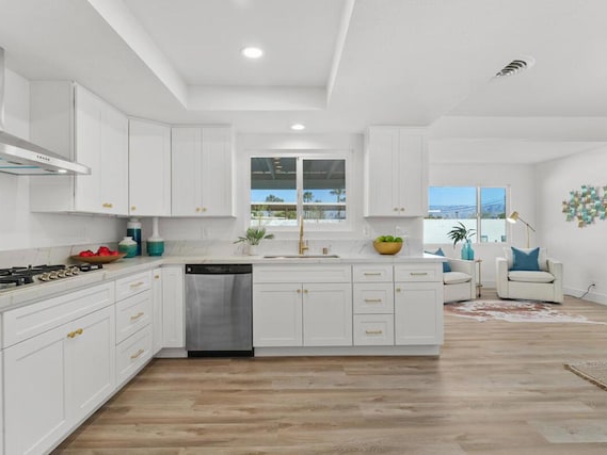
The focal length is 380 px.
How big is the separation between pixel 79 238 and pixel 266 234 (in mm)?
1756

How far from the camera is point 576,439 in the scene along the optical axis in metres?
2.14

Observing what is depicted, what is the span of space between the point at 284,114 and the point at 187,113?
88 centimetres

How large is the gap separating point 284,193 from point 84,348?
8.30 feet

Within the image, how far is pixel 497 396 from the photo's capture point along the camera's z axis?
8.74 feet

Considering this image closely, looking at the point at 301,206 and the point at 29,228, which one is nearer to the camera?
the point at 29,228

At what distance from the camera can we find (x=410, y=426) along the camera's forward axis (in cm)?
226

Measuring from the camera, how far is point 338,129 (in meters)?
3.98

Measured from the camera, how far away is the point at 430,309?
3498 mm

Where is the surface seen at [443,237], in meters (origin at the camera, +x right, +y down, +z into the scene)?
(2.81, 0.19, 7.63)

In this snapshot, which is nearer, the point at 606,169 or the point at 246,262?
the point at 246,262

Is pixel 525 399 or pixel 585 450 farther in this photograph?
pixel 525 399

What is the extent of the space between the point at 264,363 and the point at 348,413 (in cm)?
108

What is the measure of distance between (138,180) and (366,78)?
2.22 meters

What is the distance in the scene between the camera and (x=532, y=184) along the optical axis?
25.0 ft

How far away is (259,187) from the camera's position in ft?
13.7

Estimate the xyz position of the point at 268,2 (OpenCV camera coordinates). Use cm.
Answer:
(-20, -129, 217)

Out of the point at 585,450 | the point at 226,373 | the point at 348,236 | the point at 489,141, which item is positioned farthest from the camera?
the point at 489,141

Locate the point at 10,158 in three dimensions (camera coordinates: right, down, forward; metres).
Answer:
(-1.52, -0.36, 1.94)

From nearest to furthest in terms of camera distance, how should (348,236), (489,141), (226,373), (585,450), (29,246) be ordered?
1. (585,450)
2. (29,246)
3. (226,373)
4. (348,236)
5. (489,141)

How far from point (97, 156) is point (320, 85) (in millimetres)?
1939

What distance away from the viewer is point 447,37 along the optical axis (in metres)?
2.13

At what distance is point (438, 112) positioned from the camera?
3432 mm
